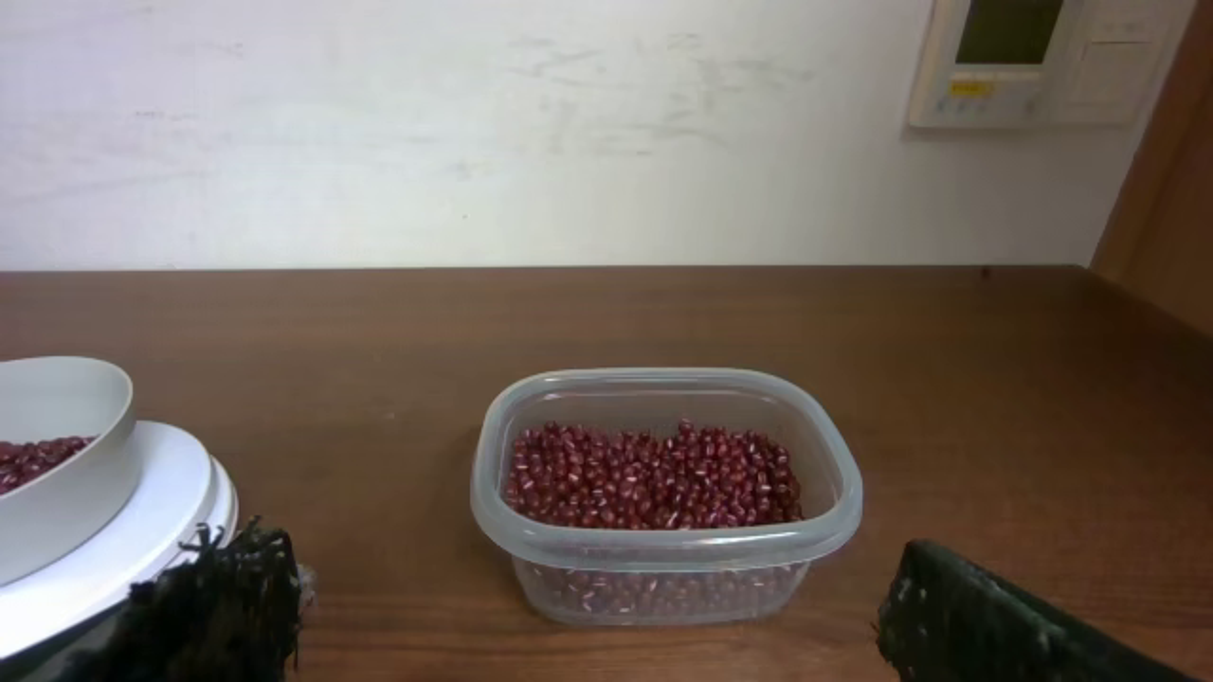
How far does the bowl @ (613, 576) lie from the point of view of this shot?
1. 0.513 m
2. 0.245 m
2
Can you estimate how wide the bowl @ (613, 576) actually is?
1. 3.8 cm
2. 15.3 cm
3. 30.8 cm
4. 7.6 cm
2
